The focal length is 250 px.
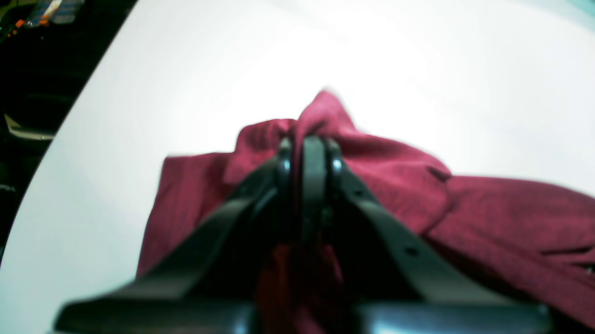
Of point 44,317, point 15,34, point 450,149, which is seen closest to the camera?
point 44,317

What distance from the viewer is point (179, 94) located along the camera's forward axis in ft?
0.80

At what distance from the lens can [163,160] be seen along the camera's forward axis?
0.21m

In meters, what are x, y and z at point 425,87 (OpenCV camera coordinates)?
(0.128, -0.085, 0.262)

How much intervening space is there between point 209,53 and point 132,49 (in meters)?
0.08

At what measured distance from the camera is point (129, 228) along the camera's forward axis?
19.0 centimetres

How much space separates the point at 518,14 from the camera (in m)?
0.32

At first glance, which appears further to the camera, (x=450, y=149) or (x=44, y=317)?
(x=450, y=149)

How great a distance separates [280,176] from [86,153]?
211 mm

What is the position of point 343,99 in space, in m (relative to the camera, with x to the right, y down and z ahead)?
(0.040, -0.070, 0.251)

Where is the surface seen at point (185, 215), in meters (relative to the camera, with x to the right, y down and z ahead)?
(-0.081, 0.031, 0.174)

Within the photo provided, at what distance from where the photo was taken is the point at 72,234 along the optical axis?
186 mm

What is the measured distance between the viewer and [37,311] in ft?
0.54

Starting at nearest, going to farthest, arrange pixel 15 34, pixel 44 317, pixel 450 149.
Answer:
1. pixel 44 317
2. pixel 450 149
3. pixel 15 34

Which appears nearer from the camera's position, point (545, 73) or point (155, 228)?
point (155, 228)

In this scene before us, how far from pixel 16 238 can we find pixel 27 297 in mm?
46

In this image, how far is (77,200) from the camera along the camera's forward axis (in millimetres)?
197

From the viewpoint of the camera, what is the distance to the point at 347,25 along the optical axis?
0.968 ft

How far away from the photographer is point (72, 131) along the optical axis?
0.22m

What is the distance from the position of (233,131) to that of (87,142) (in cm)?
12.5

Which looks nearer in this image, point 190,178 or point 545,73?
point 190,178

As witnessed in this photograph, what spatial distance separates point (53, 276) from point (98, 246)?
33mm

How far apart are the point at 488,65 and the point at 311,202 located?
0.30 m
